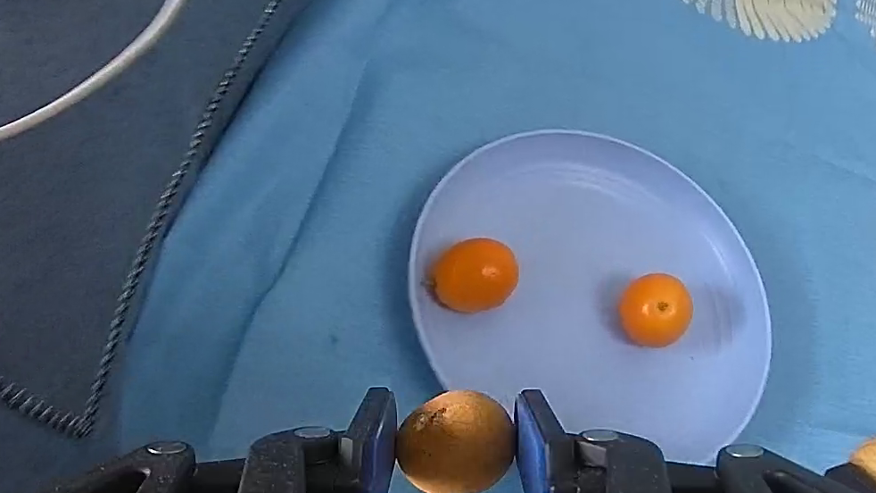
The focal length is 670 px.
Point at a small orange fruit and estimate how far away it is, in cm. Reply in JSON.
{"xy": [657, 306], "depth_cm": 30.9}
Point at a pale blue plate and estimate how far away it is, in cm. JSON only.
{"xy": [589, 213], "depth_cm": 35.6}
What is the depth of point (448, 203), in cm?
32.8
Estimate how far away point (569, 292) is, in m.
0.333
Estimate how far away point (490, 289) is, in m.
0.304
